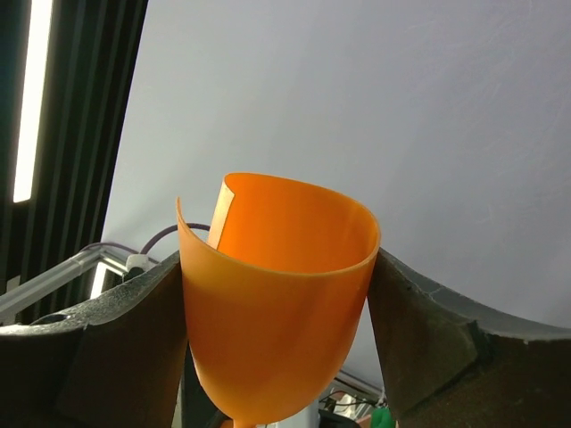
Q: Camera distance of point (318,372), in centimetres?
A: approx. 12.1 cm
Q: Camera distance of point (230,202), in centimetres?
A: approx. 15.6 cm
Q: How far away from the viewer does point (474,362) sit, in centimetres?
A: approx. 6.3 cm
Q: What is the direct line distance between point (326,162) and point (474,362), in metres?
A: approx. 0.589 m
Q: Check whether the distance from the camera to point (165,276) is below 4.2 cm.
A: no
